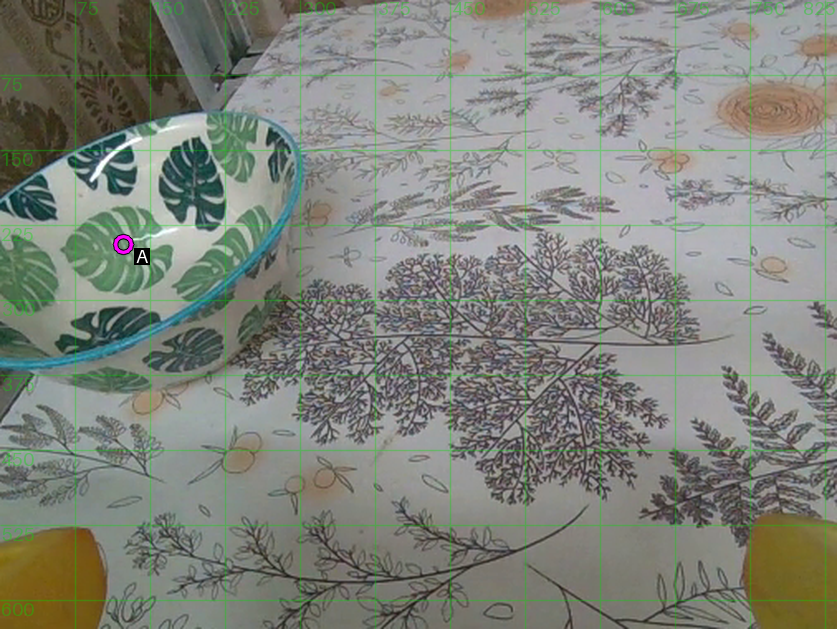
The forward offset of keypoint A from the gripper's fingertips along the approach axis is 17.0 cm.
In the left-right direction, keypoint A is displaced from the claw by 11.5 cm to the left.
